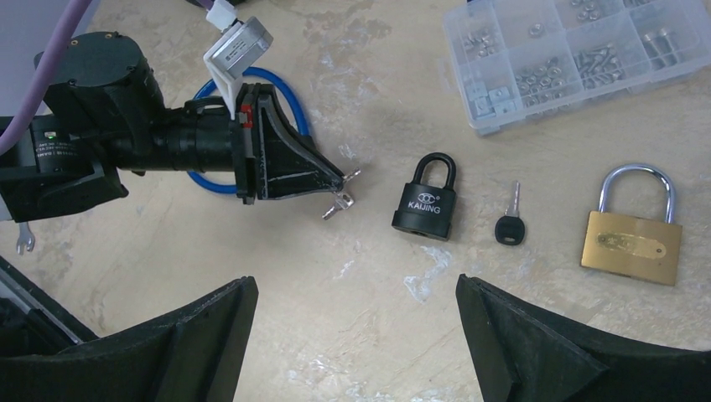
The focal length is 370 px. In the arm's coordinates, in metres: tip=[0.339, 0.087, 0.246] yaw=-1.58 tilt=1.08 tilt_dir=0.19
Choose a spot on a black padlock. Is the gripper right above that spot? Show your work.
Black padlock: pixel (425, 211)
Spot straight below the gripper: (439, 309)
Gap right in the picture ≈ -0.003 m
Gap up in the picture ≈ 0.092 m
Picture right, in the arm's axes = (cos(yaw), sin(yaw)) = (cos(-1.58), sin(-1.58)) = (-0.009, -1.000)
Picture up, in the arm's axes = (-sin(yaw), cos(yaw)) = (1.000, -0.009)
Move = gap right × picture right + gap up × picture up = -0.003 × (-0.009, -1.000) + 0.092 × (1.000, -0.009) = (0.092, 0.002) m
New position = tip + move = (0.339, 0.087) + (0.092, 0.002) = (0.431, 0.089) m
Length of the move = √(0.092² + 0.002²) = 0.092 m
Lined up (within 0.02 m)? 0.092 ≥ 0.02, so no
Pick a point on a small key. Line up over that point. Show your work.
Small key: pixel (510, 232)
Spot straight below the gripper: (439, 309)
Gap right in the picture ≈ 0.072 m
Gap up in the picture ≈ 0.069 m
Picture right, in the arm's axes = (cos(yaw), sin(yaw)) = (cos(-1.58), sin(-1.58)) = (-0.009, -1.000)
Picture up, in the arm's axes = (-sin(yaw), cos(yaw)) = (1.000, -0.009)
Move = gap right × picture right + gap up × picture up = 0.072 × (-0.009, -1.000) + 0.069 × (1.000, -0.009) = (0.068, -0.073) m
New position = tip + move = (0.339, 0.087) + (0.068, -0.073) = (0.407, 0.014) m
Length of the move = √(0.068² + (-0.073)²) = 0.100 m
Already lined up (within 0.02 m)? 0.100 ≥ 0.02, so no
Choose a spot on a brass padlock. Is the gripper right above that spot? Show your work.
Brass padlock: pixel (633, 244)
Spot straight below the gripper: (439, 309)
Gap right in the picture ≈ 0.167 m
Gap up in the picture ≈ 0.048 m
Picture right, in the arm's axes = (cos(yaw), sin(yaw)) = (cos(-1.58), sin(-1.58)) = (-0.009, -1.000)
Picture up, in the arm's axes = (-sin(yaw), cos(yaw)) = (1.000, -0.009)
Move = gap right × picture right + gap up × picture up = 0.167 × (-0.009, -1.000) + 0.048 × (1.000, -0.009) = (0.046, -0.167) m
New position = tip + move = (0.339, 0.087) + (0.046, -0.167) = (0.385, -0.080) m
Length of the move = √(0.046² + (-0.167)²) = 0.173 m
Lined up (within 0.02 m)? 0.173 ≥ 0.02, so no
